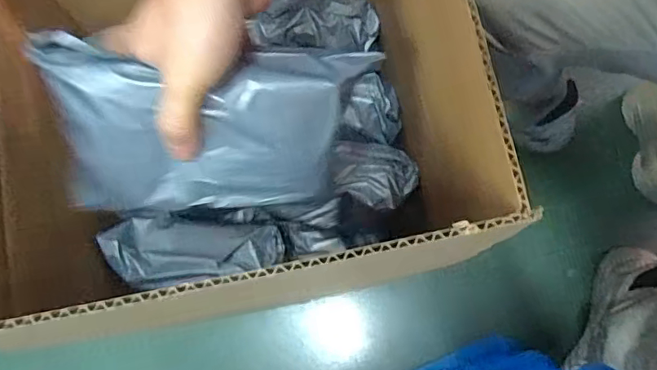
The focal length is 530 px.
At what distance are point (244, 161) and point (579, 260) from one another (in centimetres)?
56.1

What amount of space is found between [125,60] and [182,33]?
50 millimetres

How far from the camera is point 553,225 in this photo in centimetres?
74.0

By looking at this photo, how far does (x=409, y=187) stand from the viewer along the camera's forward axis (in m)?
0.53

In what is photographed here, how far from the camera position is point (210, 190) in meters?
0.36

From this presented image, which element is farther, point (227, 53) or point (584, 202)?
point (584, 202)

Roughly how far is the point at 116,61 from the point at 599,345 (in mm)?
596

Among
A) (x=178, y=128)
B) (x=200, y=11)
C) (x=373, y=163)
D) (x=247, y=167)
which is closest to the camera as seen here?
(x=200, y=11)

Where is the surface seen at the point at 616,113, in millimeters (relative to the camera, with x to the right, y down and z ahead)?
(417, -104, 755)

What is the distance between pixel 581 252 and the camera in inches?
28.49

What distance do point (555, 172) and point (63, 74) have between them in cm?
65.9

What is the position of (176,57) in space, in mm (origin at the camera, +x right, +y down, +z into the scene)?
(-85, -71, 298)

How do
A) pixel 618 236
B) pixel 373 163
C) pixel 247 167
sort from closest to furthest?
pixel 247 167 → pixel 373 163 → pixel 618 236

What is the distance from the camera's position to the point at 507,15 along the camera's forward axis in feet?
1.11

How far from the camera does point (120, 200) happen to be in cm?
37.0

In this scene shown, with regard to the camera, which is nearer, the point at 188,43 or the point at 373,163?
the point at 188,43

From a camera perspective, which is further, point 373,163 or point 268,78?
point 373,163

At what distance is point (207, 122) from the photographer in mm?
333

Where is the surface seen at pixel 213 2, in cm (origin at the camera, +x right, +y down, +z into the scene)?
(-6.2, -9.7, 28.3)

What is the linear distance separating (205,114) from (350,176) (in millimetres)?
236

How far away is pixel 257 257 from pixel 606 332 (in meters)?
0.42

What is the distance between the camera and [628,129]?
0.76 meters

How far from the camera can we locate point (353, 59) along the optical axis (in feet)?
1.15
